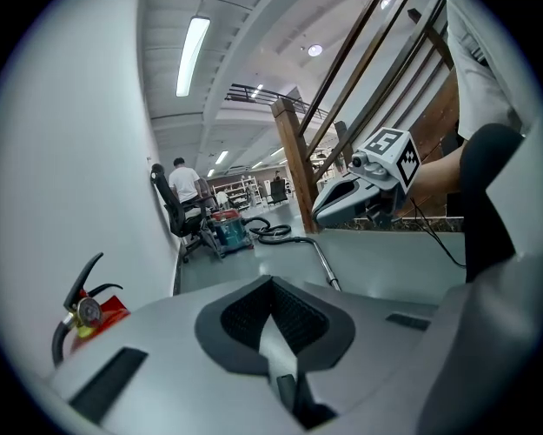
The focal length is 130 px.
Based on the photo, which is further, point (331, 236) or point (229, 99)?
point (229, 99)

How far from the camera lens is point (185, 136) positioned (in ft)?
9.40

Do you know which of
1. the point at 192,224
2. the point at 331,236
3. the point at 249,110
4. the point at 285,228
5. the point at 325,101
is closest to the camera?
the point at 331,236

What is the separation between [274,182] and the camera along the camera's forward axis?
3.60 metres

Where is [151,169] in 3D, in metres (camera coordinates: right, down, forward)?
(-1.388, -0.551, 1.143)

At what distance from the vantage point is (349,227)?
106.8cm

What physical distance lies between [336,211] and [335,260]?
0.71 metres

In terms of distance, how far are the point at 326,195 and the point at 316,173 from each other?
0.94 m

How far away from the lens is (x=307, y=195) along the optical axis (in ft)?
3.80

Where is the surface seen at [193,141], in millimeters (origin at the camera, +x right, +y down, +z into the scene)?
(-2369, -2295, 3269)

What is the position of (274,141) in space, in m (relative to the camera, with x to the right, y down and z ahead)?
(0.109, -3.116, 4.895)

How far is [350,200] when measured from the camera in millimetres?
174

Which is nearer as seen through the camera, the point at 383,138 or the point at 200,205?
the point at 383,138

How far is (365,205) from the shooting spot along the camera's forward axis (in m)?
0.17

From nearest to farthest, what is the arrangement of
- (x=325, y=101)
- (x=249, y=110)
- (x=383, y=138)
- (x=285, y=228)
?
(x=383, y=138), (x=285, y=228), (x=249, y=110), (x=325, y=101)

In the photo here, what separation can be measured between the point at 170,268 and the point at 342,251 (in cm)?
130.8

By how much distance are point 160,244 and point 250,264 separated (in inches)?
29.76

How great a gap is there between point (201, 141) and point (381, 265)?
4.65 meters

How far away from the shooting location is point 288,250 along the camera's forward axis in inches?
43.07

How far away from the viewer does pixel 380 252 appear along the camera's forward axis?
2.143 feet

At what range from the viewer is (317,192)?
1.18m

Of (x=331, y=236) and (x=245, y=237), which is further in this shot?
(x=245, y=237)

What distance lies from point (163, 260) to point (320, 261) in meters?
1.11
